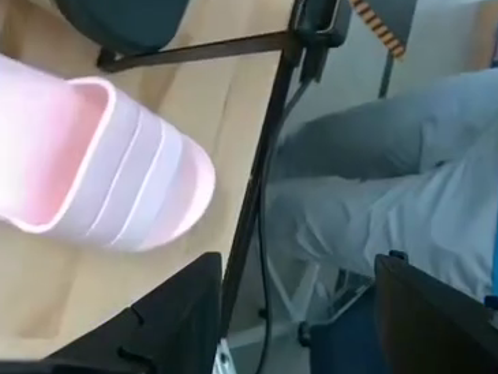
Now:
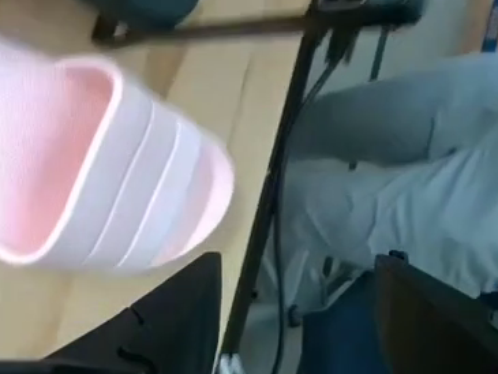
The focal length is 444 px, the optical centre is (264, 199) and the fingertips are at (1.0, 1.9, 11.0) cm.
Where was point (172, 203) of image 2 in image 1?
[159, 193]
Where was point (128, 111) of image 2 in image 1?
[120, 118]
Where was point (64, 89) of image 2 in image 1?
[71, 102]
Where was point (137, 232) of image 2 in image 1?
[129, 215]
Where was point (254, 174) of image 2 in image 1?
[237, 177]
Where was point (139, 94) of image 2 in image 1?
[130, 105]
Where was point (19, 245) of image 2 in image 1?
[32, 220]
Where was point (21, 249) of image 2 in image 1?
[33, 223]
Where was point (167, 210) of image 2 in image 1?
[155, 200]
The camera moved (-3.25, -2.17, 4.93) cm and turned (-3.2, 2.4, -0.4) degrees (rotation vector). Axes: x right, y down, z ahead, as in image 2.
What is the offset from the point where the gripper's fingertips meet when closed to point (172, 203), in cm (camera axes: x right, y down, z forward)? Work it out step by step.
Same point in image 1: (159, 193)
Lens distortion: small
With the camera's turn undone = (159, 193) rotated by (3.2, -2.4, 0.4) degrees = (139, 167)
Disparity in y = 167 − 203 = -36 px
Pixels from centre = 167 − 199 = -32 px
Depth = (focal length × move down − pixels from centre × move ahead) / disparity = (444 × (-2.17) − (-32) × 4.93) / (-36) = (-963.48 − (-157.76)) / (-36) = -805.72 / (-36) = 22.4 cm
Right of the camera = (x − centre x) × depth / focal length = (172 − 264) × 22.4 / 444 = -4.6 cm
Down from the camera = (y − centre y) × depth / focal length = (203 − 199) × 22.4 / 444 = 0.2 cm
Offset = (right, down, depth) − fingertips = (-4.6, 0.2, 22.4) − (1.0, 1.9, 11.0) = (-5.6, -1.7, 11.4) cm
If I closed now, would that point be between the fingertips? no
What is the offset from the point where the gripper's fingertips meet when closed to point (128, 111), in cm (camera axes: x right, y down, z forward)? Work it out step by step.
Same point in image 1: (120, 118)
Lens distortion: small
With the camera's turn undone = (120, 118) rotated by (3.2, -2.4, 0.4) degrees = (98, 90)
Disparity in x = 98 − 128 = -30 px
Pixels from centre = 98 − 264 = -166 px
Depth = (focal length × move right − pixels from centre × move ahead) / disparity = (444 × (-3.25) − (-166) × 4.93) / (-30) = (-1443 − (-818.38)) / (-30) = -624.62 / (-30) = 20.8 cm
Right of the camera = (x − centre x) × depth / focal length = (128 − 264) × 20.8 / 444 = -6.4 cm
Down from the camera = (y − centre y) × depth / focal length = (111 − 199) × 20.8 / 444 = -4.1 cm
Offset = (right, down, depth) − fingertips = (-6.4, -4.1, 20.8) − (1.0, 1.9, 11.0) = (-7.4, -6.0, 9.8) cm
If I closed now, would that point be between the fingertips? no
